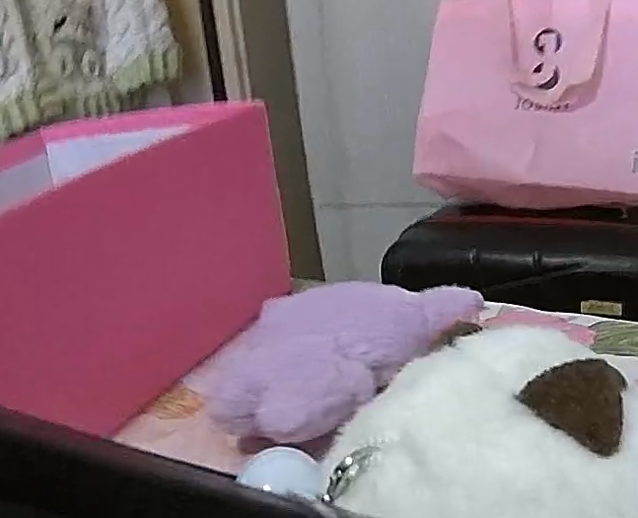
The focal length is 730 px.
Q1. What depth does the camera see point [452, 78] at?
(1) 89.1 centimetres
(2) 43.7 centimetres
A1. 1

